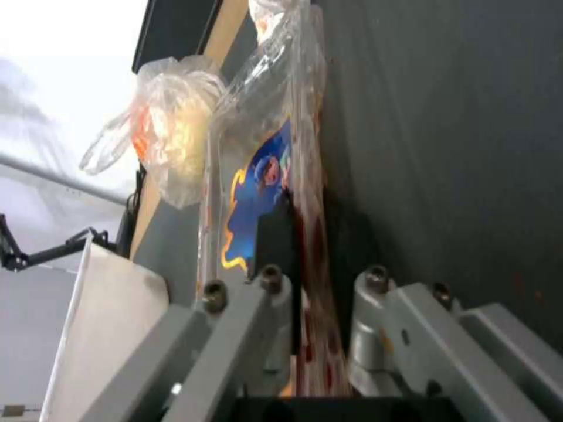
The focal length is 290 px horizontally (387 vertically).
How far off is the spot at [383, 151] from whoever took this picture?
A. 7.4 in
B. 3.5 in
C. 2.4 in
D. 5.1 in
D
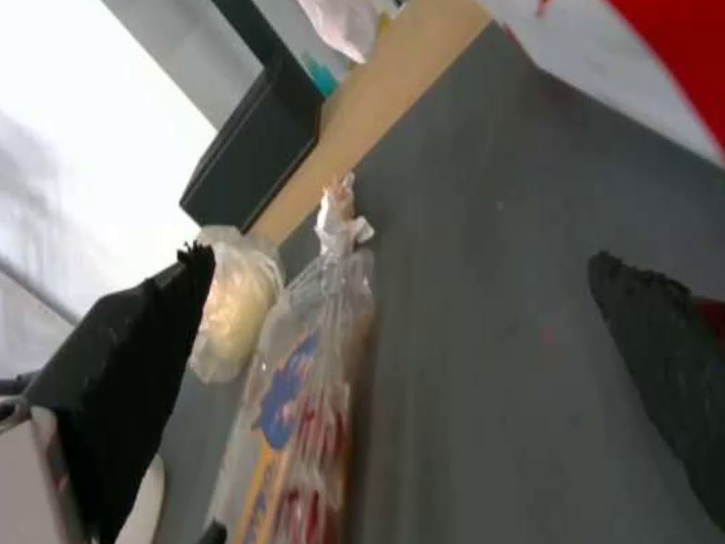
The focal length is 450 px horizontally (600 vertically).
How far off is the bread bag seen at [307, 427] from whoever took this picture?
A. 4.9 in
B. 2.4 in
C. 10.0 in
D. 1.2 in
C
